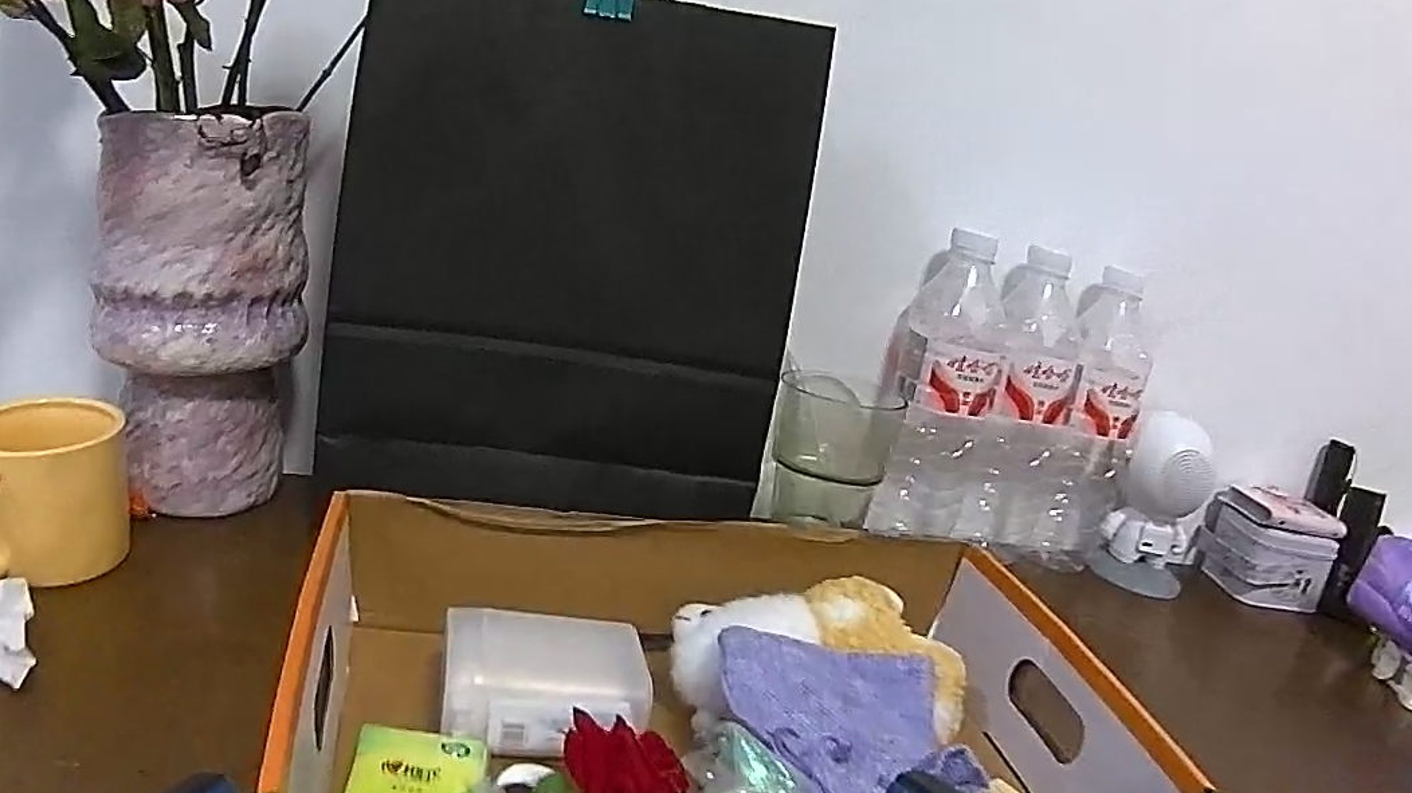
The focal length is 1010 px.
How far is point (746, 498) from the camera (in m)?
0.584
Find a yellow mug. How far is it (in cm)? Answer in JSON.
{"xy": [46, 490], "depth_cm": 46.2}
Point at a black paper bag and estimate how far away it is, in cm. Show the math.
Position in the image: (569, 242)
Edges: (337, 219), (795, 287)
Size in the image = sqrt((795 - 337)^2 + (287 - 219)^2) = 463 px
Real size: about 25.2 cm
Distance = focal length * real size / size in the image = 1010 * 25.2 / 463 = 55.0 cm
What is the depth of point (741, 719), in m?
0.372
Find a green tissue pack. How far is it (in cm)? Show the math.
Position in the image: (415, 774)
Edges: (348, 769), (483, 784)
Size in the image = sqrt((483 - 348)^2 + (784 - 769)^2) = 136 px
Real size: about 5.0 cm
Distance = focal length * real size / size in the image = 1010 * 5.0 / 136 = 37.1 cm
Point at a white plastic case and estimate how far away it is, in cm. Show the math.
Position in the image: (542, 671)
Edges: (443, 677), (653, 696)
Size in the image = sqrt((653 - 443)^2 + (696 - 677)^2) = 211 px
Real size: about 8.4 cm
Distance = focal length * real size / size in the image = 1010 * 8.4 / 211 = 40.2 cm
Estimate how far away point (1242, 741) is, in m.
0.487
